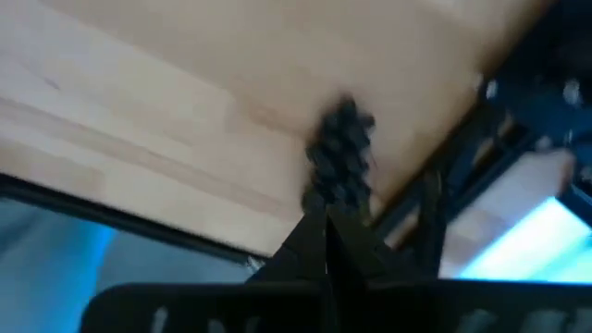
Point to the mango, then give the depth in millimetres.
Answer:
I don't see any mango in this image.
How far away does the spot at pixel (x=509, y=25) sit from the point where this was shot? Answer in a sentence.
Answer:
The spot at pixel (x=509, y=25) lies at roughly 243 millimeters from the camera.
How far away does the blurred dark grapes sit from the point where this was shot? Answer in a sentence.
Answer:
In camera coordinates, the blurred dark grapes has a depth of 273 millimeters.
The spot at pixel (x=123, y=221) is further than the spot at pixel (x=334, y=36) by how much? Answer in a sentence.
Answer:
Relative to the spot at pixel (x=334, y=36), the spot at pixel (x=123, y=221) is further back by 99 millimeters.
